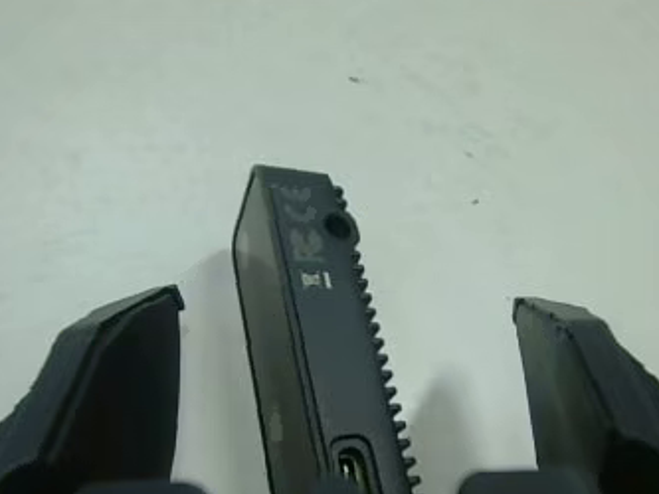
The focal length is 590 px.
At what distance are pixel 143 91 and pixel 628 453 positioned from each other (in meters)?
0.162

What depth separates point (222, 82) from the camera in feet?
0.641

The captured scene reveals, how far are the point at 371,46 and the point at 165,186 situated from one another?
10.1 centimetres

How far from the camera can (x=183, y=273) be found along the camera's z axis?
0.152 metres

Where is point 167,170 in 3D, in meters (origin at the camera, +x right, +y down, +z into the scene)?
(-0.045, -0.020, 0.169)

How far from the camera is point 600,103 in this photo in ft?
0.806

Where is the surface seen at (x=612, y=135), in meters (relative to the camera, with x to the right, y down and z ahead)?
(0.111, -0.043, 0.236)

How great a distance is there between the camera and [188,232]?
0.160m

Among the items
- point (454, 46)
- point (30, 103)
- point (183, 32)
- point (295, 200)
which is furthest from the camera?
point (454, 46)

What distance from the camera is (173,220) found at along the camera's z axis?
161 millimetres

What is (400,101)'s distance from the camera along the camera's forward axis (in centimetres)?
21.4

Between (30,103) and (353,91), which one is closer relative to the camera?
(30,103)

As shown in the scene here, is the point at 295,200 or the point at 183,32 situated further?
the point at 183,32

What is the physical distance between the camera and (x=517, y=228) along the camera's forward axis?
0.194 m

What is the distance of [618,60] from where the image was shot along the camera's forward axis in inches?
10.54

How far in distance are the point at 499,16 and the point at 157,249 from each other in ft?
0.602

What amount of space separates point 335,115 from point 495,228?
0.064 meters

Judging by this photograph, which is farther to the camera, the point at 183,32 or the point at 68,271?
the point at 183,32

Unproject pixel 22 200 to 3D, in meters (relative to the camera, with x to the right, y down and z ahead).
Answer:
(-0.076, -0.011, 0.152)

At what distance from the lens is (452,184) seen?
197 millimetres

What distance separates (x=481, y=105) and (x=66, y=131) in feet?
0.459

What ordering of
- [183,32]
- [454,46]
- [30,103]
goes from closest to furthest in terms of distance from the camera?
[30,103], [183,32], [454,46]
